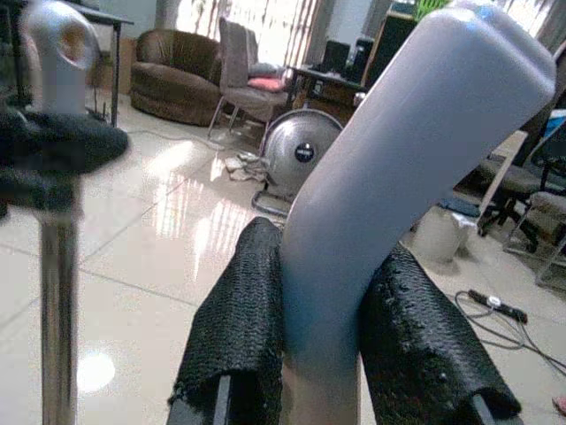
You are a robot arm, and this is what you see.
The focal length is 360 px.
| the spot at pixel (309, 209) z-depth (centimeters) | 7 |
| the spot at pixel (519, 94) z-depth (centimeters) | 6 |
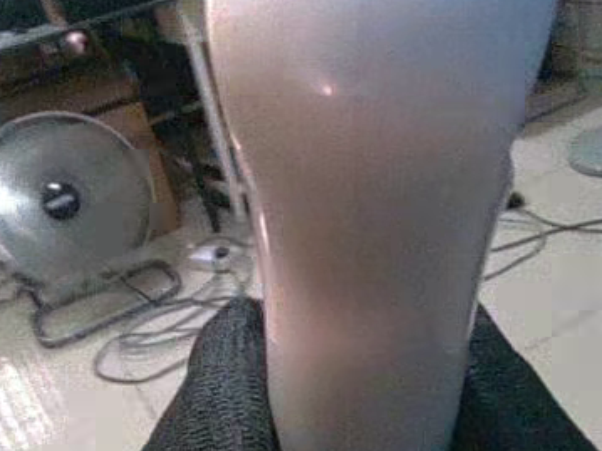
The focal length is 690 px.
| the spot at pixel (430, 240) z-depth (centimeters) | 6 |
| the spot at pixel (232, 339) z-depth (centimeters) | 7 |
